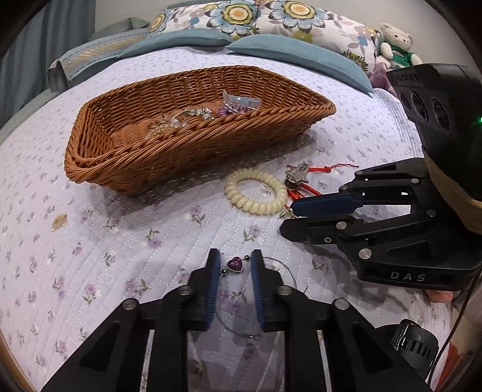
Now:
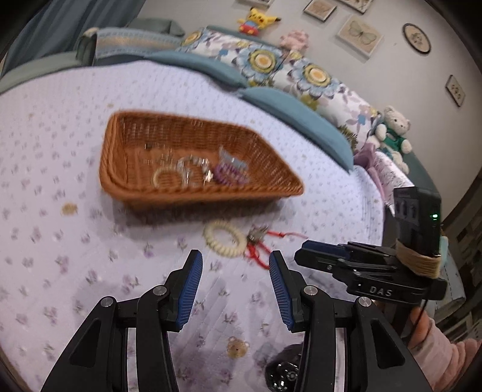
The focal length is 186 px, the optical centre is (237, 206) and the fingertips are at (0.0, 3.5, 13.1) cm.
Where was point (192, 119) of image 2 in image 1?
[175, 74]
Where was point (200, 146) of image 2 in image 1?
[196, 101]
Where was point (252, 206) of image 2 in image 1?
[279, 143]
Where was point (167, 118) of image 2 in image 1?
[146, 83]
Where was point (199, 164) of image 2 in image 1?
[199, 114]
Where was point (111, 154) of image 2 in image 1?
[78, 139]
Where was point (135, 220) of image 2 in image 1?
[131, 205]
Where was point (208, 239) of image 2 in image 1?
[233, 197]
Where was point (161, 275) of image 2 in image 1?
[176, 268]
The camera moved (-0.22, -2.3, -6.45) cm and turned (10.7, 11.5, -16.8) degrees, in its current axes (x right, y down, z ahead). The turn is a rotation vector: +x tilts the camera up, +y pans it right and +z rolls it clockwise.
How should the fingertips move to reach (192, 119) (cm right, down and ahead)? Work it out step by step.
In image 1: (175, 74)
Lens distortion: too large to triangulate
Depth ≈ 29.2 cm
Right of the camera ≈ -7.9 cm
Down from the camera ≈ -15.0 cm
Offset = (right, down, depth) - fingertips = (-7.9, -15.0, 29.2) - (0.0, 3.5, 13.1) = (-7.9, -18.5, 16.1) cm
Would closing now pinch that exact spot? no
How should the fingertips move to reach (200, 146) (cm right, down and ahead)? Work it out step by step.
In image 1: (196, 101)
Lens distortion: too large to triangulate
Depth ≈ 32.5 cm
Right of the camera ≈ -6.8 cm
Down from the camera ≈ -11.0 cm
Offset = (right, down, depth) - fingertips = (-6.8, -11.0, 32.5) - (0.0, 3.5, 13.1) = (-6.8, -14.5, 19.4) cm
Would closing now pinch that exact spot? no
